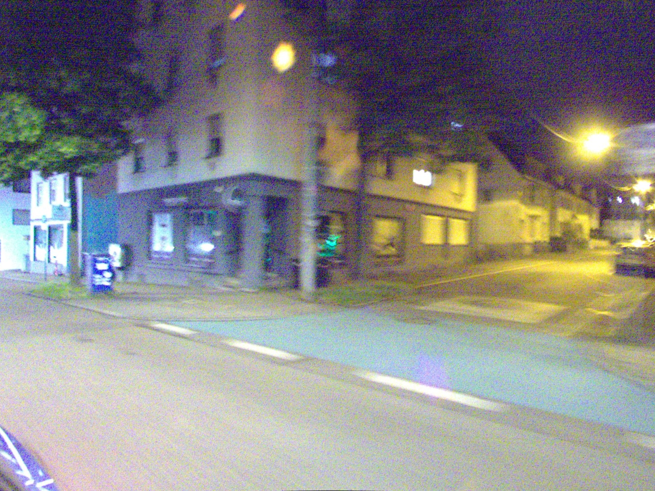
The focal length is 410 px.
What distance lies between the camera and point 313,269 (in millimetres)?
11660

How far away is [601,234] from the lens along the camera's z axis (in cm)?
6479

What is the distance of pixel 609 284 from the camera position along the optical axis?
15.7 metres

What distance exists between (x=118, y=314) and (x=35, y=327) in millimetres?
1874

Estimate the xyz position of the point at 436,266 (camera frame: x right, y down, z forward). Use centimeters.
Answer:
(603, 112, 2251)

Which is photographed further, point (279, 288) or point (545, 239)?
point (545, 239)

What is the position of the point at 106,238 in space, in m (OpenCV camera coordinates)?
(-13.26, -0.43, 24.73)

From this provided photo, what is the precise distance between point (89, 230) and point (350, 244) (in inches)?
648

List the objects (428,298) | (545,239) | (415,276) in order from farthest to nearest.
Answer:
(545,239), (415,276), (428,298)

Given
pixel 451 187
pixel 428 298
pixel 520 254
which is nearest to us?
pixel 428 298

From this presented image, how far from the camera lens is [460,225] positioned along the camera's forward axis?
2507cm

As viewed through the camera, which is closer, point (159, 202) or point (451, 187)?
point (159, 202)

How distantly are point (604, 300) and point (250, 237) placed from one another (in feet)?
35.6

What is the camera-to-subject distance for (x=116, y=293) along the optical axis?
1486 cm

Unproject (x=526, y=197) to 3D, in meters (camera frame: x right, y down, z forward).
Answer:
(19.17, -4.49, 38.99)

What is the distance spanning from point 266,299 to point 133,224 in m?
10.3

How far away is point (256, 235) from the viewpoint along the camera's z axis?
13.4 m

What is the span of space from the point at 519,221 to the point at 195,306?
112 ft

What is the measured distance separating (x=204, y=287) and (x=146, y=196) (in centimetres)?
594

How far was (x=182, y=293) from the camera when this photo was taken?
14202 millimetres

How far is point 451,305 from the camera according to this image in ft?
35.9

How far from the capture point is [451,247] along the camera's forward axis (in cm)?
2395
